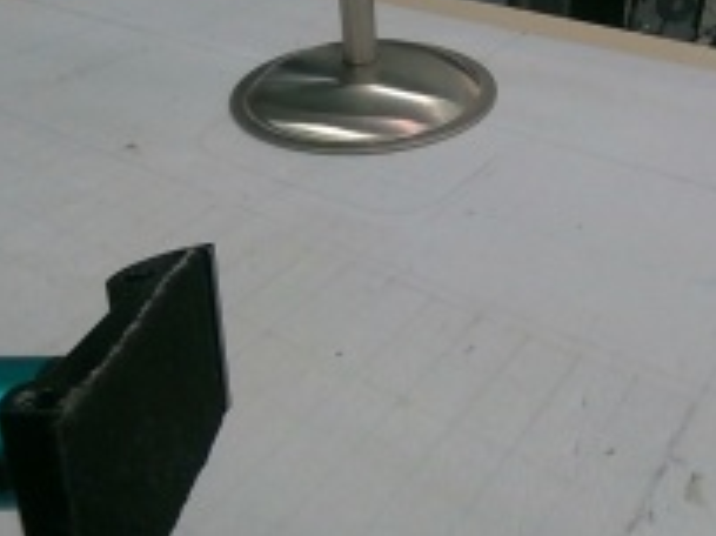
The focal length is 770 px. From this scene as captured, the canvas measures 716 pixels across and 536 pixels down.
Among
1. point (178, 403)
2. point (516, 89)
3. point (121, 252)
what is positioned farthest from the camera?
point (516, 89)

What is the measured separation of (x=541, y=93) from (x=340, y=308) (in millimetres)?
204

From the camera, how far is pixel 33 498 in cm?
6.8

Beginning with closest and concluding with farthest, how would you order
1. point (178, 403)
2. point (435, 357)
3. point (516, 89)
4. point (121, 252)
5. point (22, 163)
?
point (178, 403)
point (435, 357)
point (121, 252)
point (22, 163)
point (516, 89)

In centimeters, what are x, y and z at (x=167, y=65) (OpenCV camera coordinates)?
(-11.6, -12.5, 48.2)

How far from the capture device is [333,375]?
0.25 meters

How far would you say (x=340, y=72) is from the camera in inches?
16.71

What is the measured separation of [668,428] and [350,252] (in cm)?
13.9

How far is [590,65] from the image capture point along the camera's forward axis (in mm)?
442

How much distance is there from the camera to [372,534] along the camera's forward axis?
20.3cm

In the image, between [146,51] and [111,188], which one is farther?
[146,51]

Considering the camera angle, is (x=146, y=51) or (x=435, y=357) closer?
(x=435, y=357)

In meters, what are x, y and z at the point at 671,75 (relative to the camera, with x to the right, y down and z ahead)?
(0.180, -0.110, 0.422)

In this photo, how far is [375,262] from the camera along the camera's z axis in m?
0.30

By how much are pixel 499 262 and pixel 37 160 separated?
0.24 m

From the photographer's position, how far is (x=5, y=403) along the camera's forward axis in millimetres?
68

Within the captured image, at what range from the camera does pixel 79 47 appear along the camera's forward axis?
51.8 centimetres

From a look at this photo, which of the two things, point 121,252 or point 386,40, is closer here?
point 121,252

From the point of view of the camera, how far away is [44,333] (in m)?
0.28

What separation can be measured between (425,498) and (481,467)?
19mm

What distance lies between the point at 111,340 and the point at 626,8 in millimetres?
1962

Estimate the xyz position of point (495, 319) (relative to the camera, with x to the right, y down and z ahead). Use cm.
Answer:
(4.9, 1.8, 26.8)

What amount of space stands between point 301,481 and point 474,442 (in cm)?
5.1
